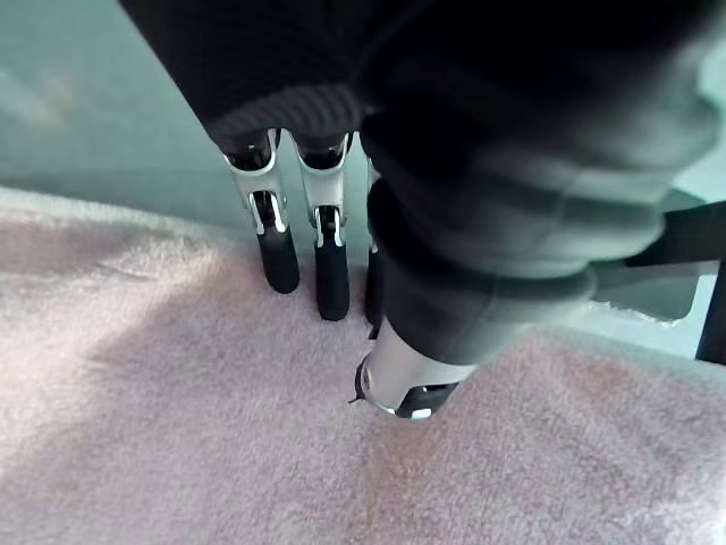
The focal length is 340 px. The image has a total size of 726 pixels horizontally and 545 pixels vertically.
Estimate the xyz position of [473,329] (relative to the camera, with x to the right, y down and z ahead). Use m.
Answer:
(0.022, 0.010, 0.073)

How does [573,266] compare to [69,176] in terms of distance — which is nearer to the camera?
[573,266]

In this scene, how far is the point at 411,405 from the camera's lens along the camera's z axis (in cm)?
8.8

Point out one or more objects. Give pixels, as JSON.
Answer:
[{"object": "pink cloth", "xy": [170, 399]}]

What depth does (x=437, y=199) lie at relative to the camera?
0.060 metres

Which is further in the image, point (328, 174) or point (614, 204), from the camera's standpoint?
point (328, 174)

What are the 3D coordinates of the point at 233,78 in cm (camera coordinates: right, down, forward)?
(-3.3, -4.9, 8.2)

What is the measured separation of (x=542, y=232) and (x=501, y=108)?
0.027 m

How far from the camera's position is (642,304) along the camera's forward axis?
0.580 ft

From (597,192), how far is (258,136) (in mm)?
97

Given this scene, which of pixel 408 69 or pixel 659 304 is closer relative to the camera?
pixel 408 69

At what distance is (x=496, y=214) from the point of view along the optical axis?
6.0 centimetres

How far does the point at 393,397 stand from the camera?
0.089m

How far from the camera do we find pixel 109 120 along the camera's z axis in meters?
0.174

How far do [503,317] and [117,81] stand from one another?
21.7 centimetres

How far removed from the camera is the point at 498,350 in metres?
0.086

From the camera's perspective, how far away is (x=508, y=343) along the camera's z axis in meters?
0.082
